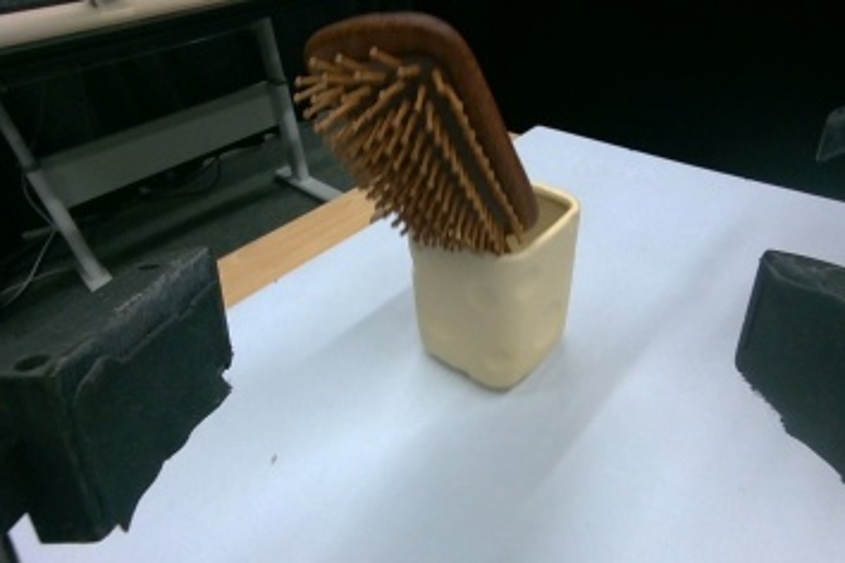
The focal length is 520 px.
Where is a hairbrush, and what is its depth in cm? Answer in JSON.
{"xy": [402, 113], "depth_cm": 19.7}
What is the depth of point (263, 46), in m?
1.644
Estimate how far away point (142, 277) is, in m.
0.072
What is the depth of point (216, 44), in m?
1.885
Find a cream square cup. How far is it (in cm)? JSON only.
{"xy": [490, 299], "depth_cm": 28.5}
